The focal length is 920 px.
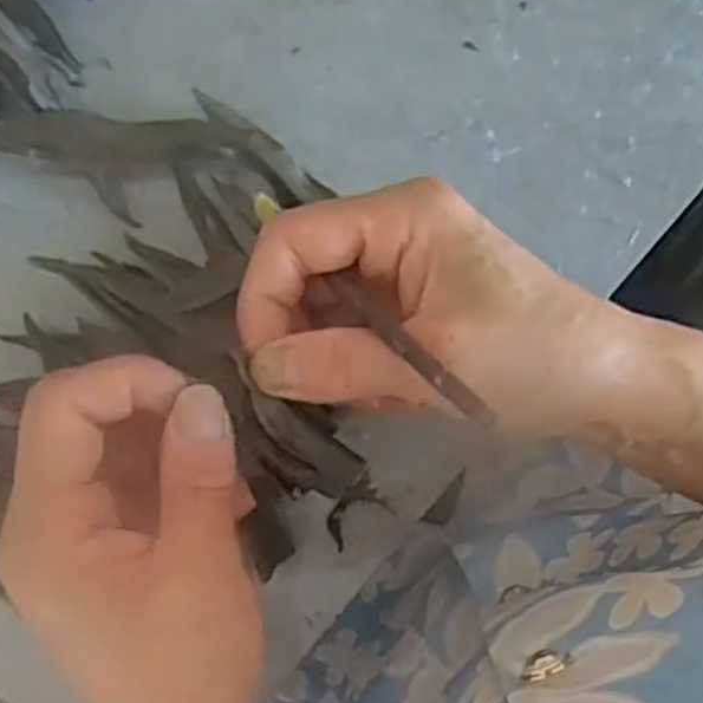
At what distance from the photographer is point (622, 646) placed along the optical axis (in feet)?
0.887

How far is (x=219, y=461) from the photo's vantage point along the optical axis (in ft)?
0.904

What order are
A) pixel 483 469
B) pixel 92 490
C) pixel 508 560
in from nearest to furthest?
pixel 92 490 → pixel 508 560 → pixel 483 469

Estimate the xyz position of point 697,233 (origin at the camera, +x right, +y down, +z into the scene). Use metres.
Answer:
(0.369, -0.124, 0.971)

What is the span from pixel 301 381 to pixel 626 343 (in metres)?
0.099

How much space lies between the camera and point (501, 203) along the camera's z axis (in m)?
0.424

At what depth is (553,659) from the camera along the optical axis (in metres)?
0.274

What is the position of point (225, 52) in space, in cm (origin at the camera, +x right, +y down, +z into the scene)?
(-5.2, -12.6, 42.5)

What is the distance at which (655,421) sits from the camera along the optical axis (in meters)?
0.286

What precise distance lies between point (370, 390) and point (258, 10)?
0.223 m

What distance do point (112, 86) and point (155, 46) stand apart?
2.5cm

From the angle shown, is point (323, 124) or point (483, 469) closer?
point (323, 124)

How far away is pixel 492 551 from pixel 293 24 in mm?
250

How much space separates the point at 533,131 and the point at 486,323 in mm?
188

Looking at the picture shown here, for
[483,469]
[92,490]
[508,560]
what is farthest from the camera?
[483,469]

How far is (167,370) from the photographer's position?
28.0cm

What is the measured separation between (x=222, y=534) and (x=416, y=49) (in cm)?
25.2

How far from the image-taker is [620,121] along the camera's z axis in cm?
42.4

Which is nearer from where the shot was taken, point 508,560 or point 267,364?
point 267,364

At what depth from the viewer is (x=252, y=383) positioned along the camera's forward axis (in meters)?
0.281

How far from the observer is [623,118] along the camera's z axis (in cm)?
42.4

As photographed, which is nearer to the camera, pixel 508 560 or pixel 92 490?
pixel 92 490

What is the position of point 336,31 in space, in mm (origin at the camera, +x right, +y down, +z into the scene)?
(-5, -137, 427)
